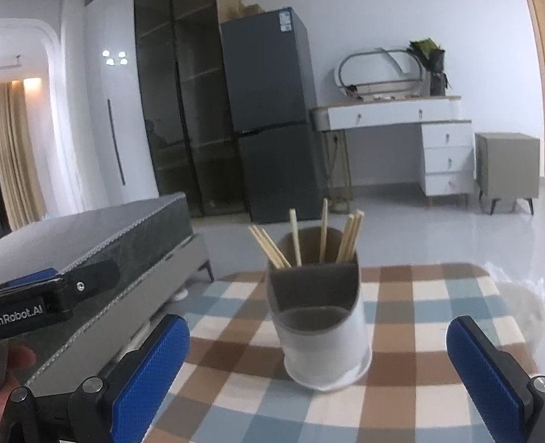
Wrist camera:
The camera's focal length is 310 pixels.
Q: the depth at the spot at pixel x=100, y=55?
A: It's 221.2 centimeters away.
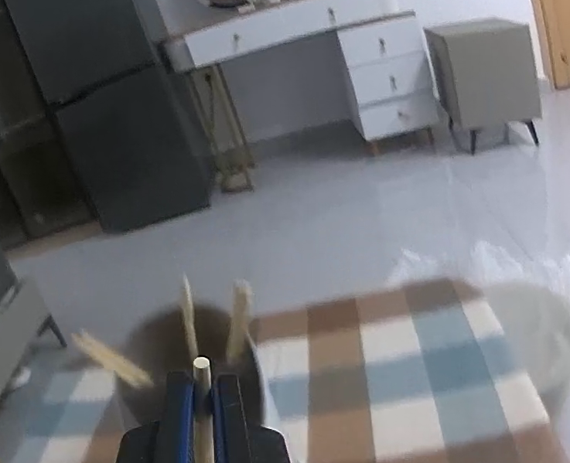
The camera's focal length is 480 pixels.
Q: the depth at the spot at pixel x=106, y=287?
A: It's 159.0 centimeters away.
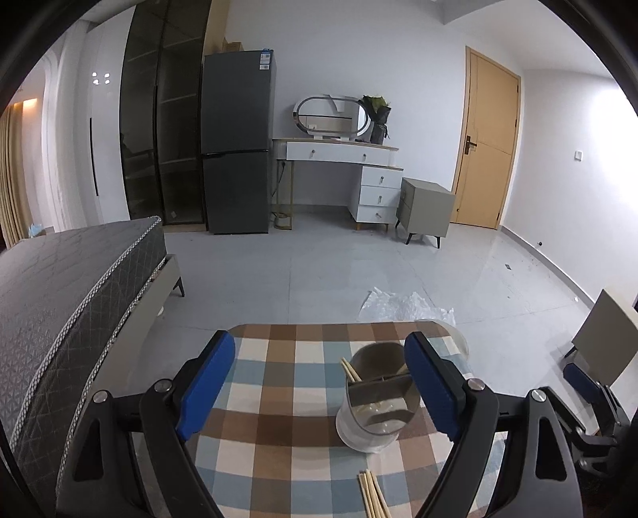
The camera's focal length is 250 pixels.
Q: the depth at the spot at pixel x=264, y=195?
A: It's 170.0 centimeters away.
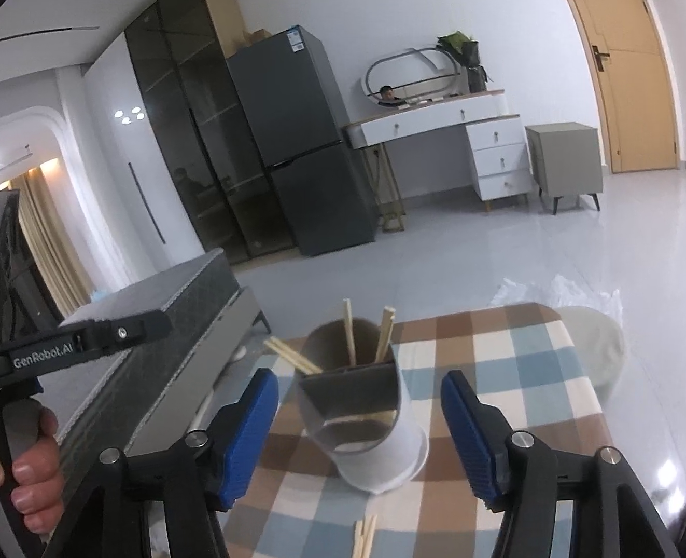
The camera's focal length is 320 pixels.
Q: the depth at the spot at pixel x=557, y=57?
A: It's 146.2 centimeters away.
